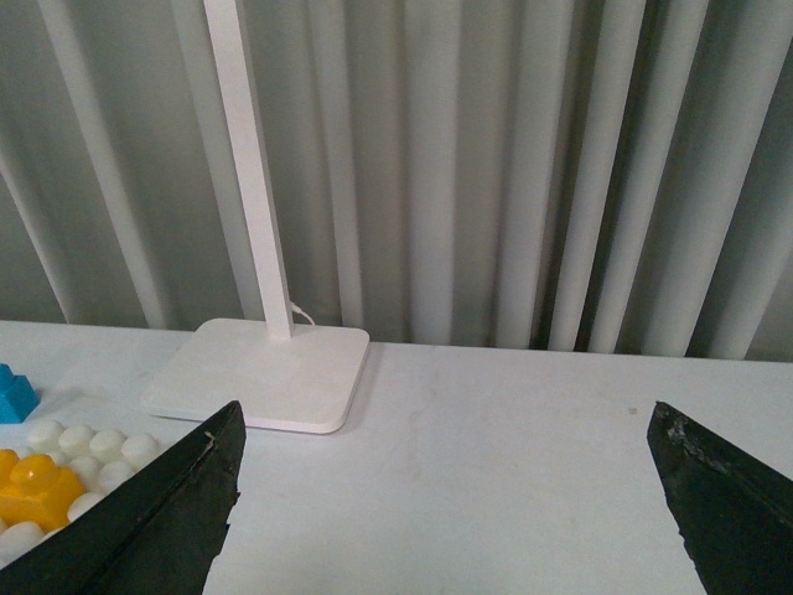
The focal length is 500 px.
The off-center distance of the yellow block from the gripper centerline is 0.257 m to the left.
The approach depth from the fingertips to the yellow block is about 0.153 m.
